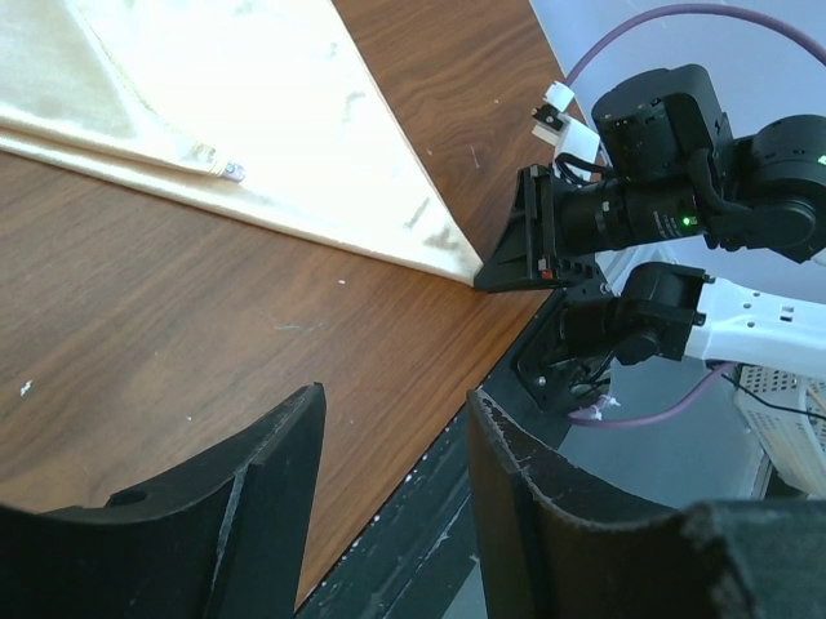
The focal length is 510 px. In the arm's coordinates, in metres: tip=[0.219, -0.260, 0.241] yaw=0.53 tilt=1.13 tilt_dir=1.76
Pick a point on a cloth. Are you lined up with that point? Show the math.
Cloth: pixel (171, 99)
Spot straight below the gripper: (199, 398)
Offset right in the image ≈ -0.037 m
Offset up in the image ≈ 0.199 m
Image right, in the arm's axes = (cos(yaw), sin(yaw)) = (cos(0.53), sin(0.53)) = (0.863, 0.506)
Image up, in the arm's axes = (-sin(yaw), cos(yaw)) = (-0.506, 0.863)
Move = offset right * image right + offset up * image up = -0.037 * (0.863, 0.506) + 0.199 * (-0.506, 0.863) = (-0.133, 0.153) m
Target = tip + move = (0.219, -0.260) + (-0.133, 0.153) = (0.086, -0.107) m
Length of the move = sqrt((-0.133)^2 + 0.153^2) = 0.203 m
Lined up (within 0.02 m)? 0.203 >= 0.02, so no
